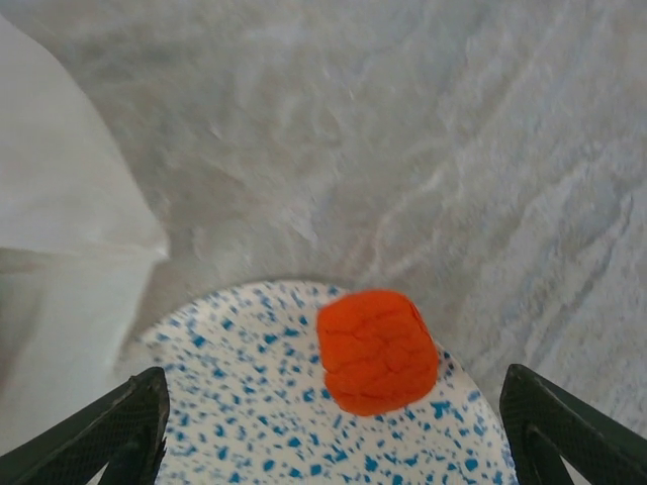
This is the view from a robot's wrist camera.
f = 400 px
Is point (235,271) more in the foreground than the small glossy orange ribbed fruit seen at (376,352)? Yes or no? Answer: No
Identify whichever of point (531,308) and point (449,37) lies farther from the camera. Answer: Point (449,37)
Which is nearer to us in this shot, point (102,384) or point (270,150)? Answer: Point (102,384)
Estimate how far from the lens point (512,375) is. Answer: 0.090 m
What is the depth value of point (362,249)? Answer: 0.257 m
